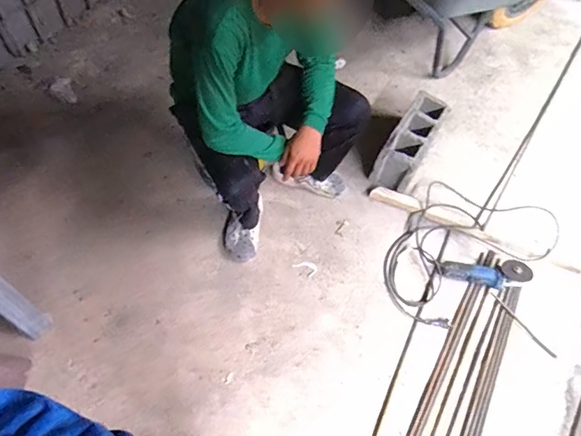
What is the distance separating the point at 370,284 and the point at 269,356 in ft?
1.401

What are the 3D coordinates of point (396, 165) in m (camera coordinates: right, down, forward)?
(0.383, -0.189, 1.642)

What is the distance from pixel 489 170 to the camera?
1828mm

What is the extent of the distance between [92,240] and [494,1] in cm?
178.6

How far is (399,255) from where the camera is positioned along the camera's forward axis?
159.2 cm

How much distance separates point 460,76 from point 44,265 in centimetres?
190.7

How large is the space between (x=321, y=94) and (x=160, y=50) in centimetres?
118.6

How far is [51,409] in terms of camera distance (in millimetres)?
320

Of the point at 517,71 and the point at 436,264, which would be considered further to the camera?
the point at 517,71

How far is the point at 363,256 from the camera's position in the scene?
159.3cm

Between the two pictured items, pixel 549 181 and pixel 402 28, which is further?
pixel 402 28

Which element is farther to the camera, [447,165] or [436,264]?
[447,165]

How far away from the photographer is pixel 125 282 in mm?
1442

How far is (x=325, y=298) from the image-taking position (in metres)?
1.500

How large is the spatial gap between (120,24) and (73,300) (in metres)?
1.369

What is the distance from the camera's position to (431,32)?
6.979 feet

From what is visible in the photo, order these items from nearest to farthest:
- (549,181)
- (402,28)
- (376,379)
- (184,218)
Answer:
1. (376,379)
2. (184,218)
3. (549,181)
4. (402,28)

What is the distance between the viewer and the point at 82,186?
5.410 ft

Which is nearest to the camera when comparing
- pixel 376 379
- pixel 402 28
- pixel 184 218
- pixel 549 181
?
pixel 376 379

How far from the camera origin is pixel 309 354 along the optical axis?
1396mm

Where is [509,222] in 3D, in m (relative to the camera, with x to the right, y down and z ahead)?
(0.805, 0.017, 1.686)

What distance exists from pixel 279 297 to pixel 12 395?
1.164 metres

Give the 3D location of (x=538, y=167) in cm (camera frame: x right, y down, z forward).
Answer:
(98.3, -20.1, 182.0)
